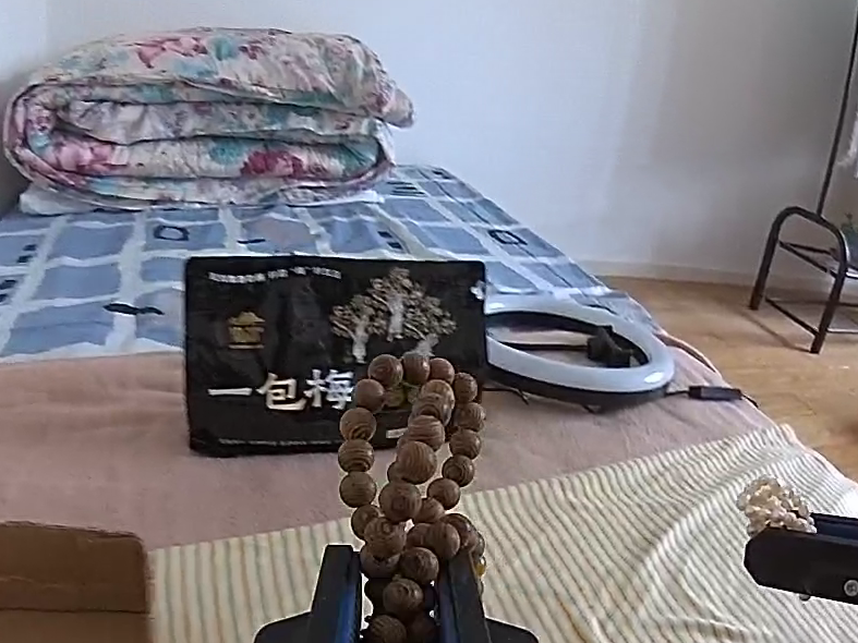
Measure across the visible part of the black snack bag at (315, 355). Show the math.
Actual size ≈ 23.2 cm
Edges: (185, 355), (484, 355)
Size in pixels = 484 - 185 = 299 px
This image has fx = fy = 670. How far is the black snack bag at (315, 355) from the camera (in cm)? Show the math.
Depth = focal length * actual size / size in pixels = 670 * 23.2 / 299 = 52.0 cm
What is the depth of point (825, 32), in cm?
174.9
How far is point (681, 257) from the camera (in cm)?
209.7
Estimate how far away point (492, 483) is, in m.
0.517
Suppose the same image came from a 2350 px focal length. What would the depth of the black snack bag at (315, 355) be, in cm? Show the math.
Depth = focal length * actual size / size in pixels = 2350 * 23.2 / 299 = 182.3 cm
